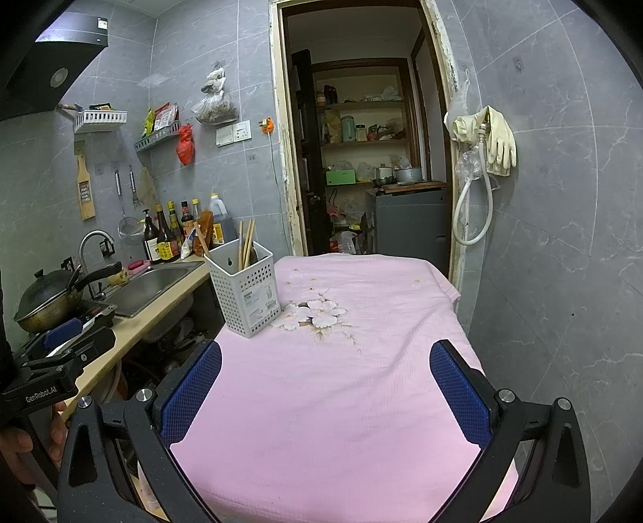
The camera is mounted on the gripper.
Tell me whether pixel x=215, y=141 is closer to the camera than pixel x=331, y=62. Reply YES or NO.
=> YES
What distance is pixel x=186, y=182 from the camera at? Answer in cm.
=> approx. 103.1 centimetres
Estimate how far from the lens pixel x=308, y=366 is. Answer in cm.
=> approx. 38.0 centimetres
Farther one, pixel x=264, y=465 or pixel x=349, y=200?
=> pixel x=349, y=200
Based on this photo, what's the distance between pixel x=331, y=62 and pixel x=215, y=141? Answer in cm.
=> approx. 155.9 centimetres
depth from camera for pixel x=424, y=177
Answer in cm.
=> approx. 188.4 centimetres
